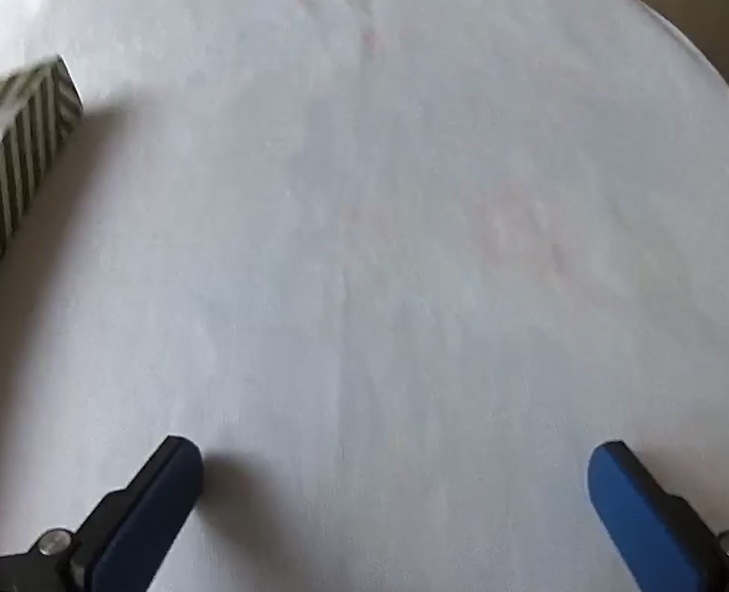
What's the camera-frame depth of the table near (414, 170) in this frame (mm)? It's about 176 millimeters away.
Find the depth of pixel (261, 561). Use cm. 10.9 centimeters.
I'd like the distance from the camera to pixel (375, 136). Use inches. It's roughly 7.4 inches from the lens.
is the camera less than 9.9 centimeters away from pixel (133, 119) no
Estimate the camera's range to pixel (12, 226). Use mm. Its depth is about 164 millimeters.
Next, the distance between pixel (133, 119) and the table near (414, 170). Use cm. Somewhere around 15.0 centimeters.
